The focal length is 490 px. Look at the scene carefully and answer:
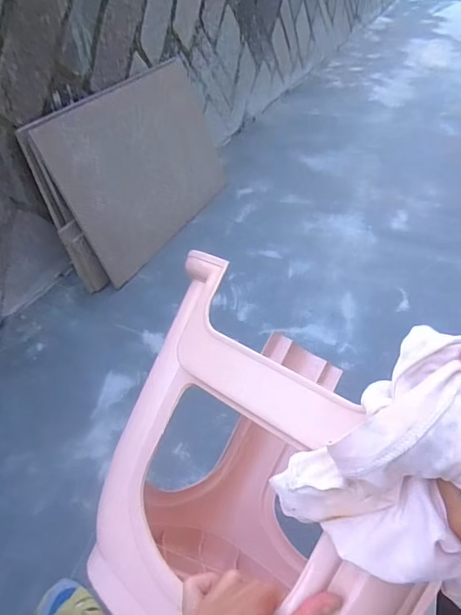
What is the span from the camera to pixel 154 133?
1.490 metres

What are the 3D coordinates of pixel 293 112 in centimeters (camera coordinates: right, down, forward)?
(30.2, -92.9, 237.1)

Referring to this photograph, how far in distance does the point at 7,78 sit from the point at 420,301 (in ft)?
3.692

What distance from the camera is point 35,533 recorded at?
82.0 centimetres

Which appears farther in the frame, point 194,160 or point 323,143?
point 323,143

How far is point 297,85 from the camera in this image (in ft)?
8.617

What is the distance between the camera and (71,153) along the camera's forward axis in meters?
1.244

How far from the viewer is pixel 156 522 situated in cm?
54.2

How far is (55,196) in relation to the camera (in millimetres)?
1246

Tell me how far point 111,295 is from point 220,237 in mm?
398

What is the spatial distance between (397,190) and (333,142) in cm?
49.4

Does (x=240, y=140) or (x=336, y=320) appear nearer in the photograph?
(x=336, y=320)

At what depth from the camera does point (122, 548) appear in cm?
39.8

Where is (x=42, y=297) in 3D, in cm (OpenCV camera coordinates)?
(-49.4, -2.3, 130.6)

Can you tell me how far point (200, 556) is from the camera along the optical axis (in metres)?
0.569

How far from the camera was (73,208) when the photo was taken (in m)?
1.252

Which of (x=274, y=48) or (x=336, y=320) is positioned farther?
(x=274, y=48)

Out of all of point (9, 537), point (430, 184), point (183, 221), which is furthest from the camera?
point (430, 184)

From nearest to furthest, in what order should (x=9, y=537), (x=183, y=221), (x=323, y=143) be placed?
(x=9, y=537) → (x=183, y=221) → (x=323, y=143)

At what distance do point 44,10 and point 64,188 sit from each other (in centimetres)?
40.3

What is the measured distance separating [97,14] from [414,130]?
4.666ft

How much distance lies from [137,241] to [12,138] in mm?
399

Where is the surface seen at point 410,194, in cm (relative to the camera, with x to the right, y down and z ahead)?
(63.2, -39.4, 171.0)
